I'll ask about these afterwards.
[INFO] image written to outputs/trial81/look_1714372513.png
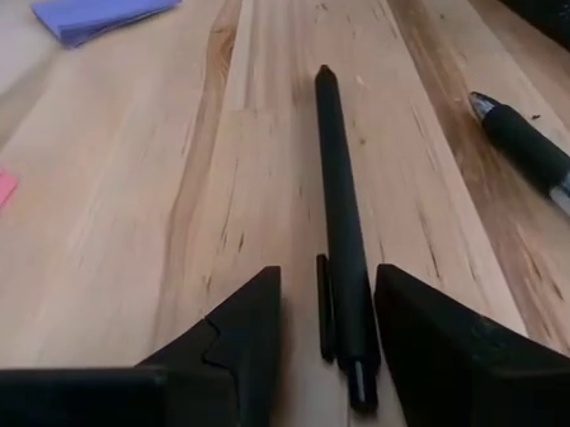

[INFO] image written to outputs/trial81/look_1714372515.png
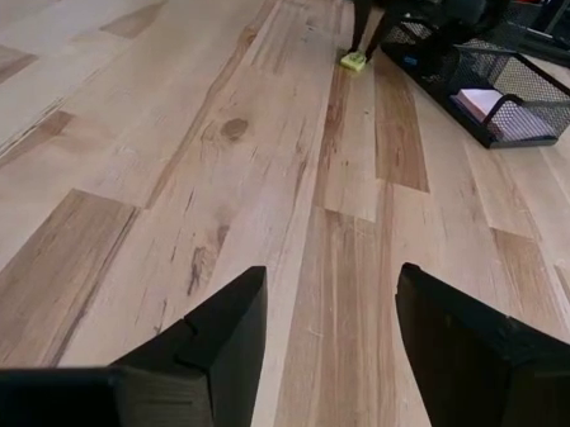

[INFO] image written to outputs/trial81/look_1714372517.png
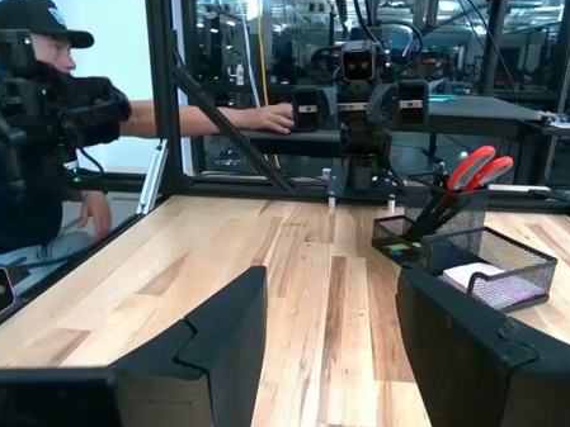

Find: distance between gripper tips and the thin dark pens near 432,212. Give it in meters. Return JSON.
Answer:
{"estimate_m": 0.447}
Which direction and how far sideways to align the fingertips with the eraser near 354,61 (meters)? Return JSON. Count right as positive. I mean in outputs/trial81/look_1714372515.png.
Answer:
{"right_m": 0.049}
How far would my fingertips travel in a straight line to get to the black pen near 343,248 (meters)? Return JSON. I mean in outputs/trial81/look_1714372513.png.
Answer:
{"estimate_m": 0.009}
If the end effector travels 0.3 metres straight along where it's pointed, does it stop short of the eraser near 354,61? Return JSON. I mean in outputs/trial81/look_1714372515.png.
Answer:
{"estimate": true}
